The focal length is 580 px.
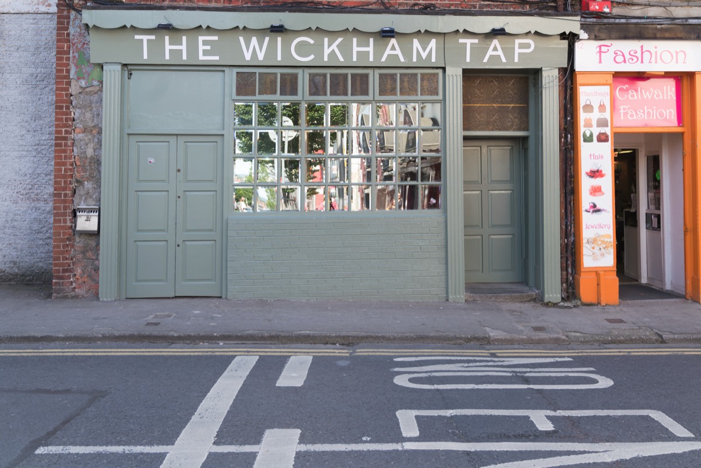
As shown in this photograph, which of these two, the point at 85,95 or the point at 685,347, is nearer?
the point at 685,347

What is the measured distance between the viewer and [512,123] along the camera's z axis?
9719 mm

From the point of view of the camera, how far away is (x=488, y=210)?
9969 mm

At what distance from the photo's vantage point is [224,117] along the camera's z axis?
9.19m

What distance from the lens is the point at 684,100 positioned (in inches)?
372

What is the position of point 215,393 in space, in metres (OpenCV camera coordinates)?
(-1.20, 1.41, 5.12)

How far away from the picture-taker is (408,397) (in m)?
5.05

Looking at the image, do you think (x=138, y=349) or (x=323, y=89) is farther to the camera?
(x=323, y=89)

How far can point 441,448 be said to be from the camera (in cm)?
399

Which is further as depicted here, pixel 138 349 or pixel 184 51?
pixel 184 51

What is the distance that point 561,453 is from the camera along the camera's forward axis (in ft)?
12.9

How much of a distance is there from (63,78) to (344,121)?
448 centimetres

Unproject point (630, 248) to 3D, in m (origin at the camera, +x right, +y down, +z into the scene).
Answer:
(5.62, 0.30, 11.59)

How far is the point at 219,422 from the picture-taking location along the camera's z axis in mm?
4438

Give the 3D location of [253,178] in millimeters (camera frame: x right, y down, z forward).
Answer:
(-1547, -883, 9250)

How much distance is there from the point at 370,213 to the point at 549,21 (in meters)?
4.11

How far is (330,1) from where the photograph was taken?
30.2 feet

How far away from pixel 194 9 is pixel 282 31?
4.57 ft

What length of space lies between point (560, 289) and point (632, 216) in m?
3.33

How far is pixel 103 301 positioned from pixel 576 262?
7.50 metres

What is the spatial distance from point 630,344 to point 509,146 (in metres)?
4.08
